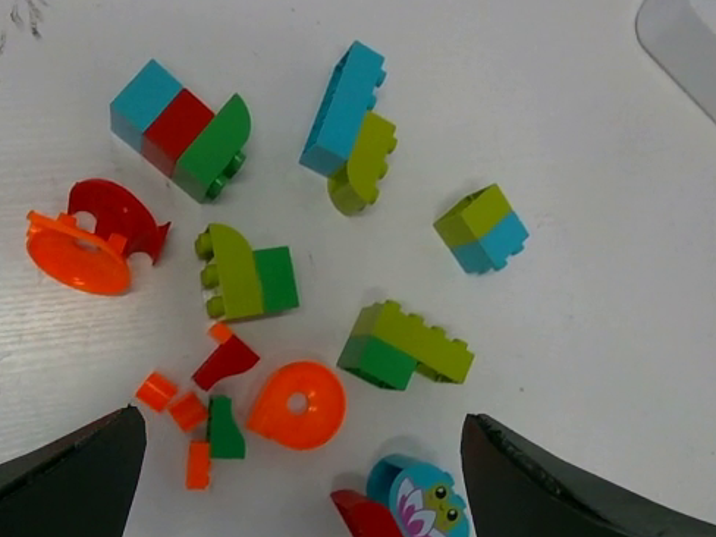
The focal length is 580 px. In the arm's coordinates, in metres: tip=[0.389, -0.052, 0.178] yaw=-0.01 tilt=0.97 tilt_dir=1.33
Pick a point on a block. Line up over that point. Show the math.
Block: at (360, 75)
Going straight down, the gripper lands at: (218, 402)
Offset right in the picture ≈ 0.067 m
Offset up in the picture ≈ 0.176 m
Picture right, in the arm's axes = (cos(yaw), sin(yaw)) = (cos(-0.01), sin(-0.01)) = (1.000, -0.010)
Picture up, in the arm's axes = (-sin(yaw), cos(yaw)) = (0.010, 1.000)
Move = offset right · picture right + offset up · picture up = 0.067 · (1.000, -0.010) + 0.176 · (0.010, 1.000) = (0.069, 0.175) m
New position = tip + move = (0.389, -0.052) + (0.069, 0.175) = (0.458, 0.123) m
Distance to move = √(0.069² + 0.175²) = 0.188 m
Lined up to begin with (within 0.02 m)? 0.188 ≥ 0.02, so no
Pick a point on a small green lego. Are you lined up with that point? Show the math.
Small green lego: at (226, 439)
Going straight down, the gripper lands at: (218, 402)
Offset right in the picture ≈ 0.004 m
Offset up in the picture ≈ -0.019 m
Picture right, in the arm's axes = (cos(yaw), sin(yaw)) = (cos(-0.01), sin(-0.01)) = (1.000, -0.010)
Picture up, in the arm's axes = (-sin(yaw), cos(yaw)) = (0.010, 1.000)
Move = offset right · picture right + offset up · picture up = 0.004 · (1.000, -0.010) + (-0.019) · (0.010, 1.000) = (0.004, -0.019) m
New position = tip + move = (0.389, -0.052) + (0.004, -0.019) = (0.393, -0.071) m
Distance to move = √(0.004² + (-0.019)²) = 0.019 m
Lined up (within 0.02 m)? 0.019 < 0.02, so yes
